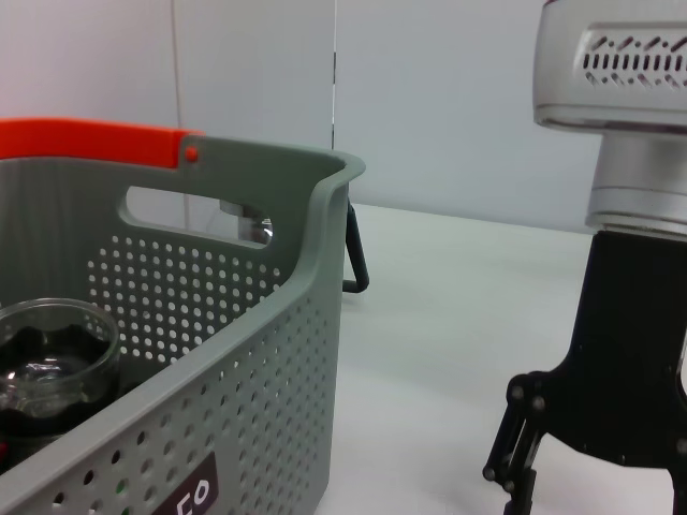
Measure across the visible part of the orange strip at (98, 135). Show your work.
Actual size ~ 2.3 cm
Endpoints: (97, 159), (99, 122)
Size in the image = sqrt((99 - 97)**2 + (159 - 122)**2) = 37 px
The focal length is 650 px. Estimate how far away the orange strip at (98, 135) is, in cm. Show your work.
Distance from the camera = focal length * actual size / size in the image = 650 * 2.3 / 37 = 40.4 cm
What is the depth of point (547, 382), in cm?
31.0
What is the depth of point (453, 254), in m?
0.765
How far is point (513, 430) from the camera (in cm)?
32.6
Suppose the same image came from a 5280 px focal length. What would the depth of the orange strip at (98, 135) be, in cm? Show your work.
Distance from the camera = focal length * actual size / size in the image = 5280 * 2.3 / 37 = 328.2 cm
